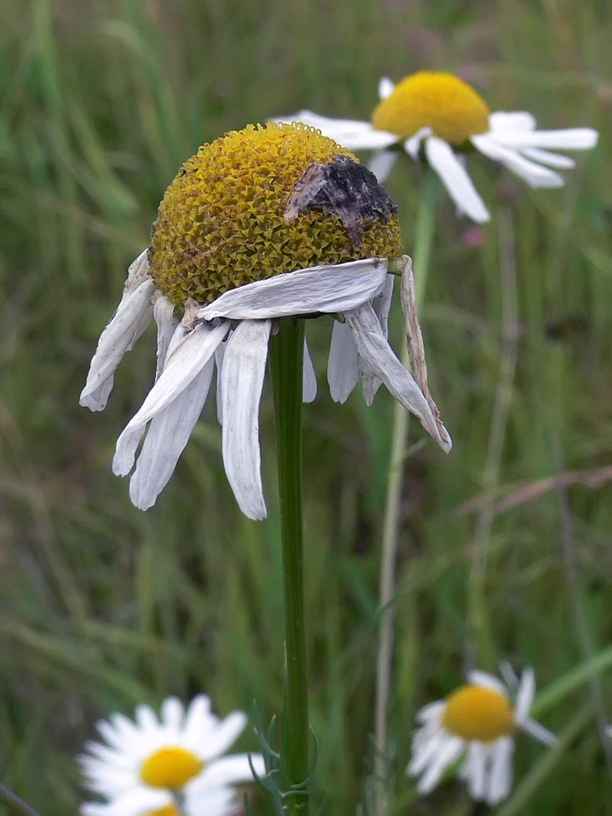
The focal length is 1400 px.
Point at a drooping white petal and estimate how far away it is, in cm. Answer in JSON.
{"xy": [244, 413], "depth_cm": 7.8}
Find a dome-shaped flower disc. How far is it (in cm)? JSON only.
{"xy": [251, 218], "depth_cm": 8.2}
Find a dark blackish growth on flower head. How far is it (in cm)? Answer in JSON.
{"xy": [341, 195], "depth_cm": 8.2}
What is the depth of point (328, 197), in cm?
8.1
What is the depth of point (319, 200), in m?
0.08
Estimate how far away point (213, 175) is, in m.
0.08
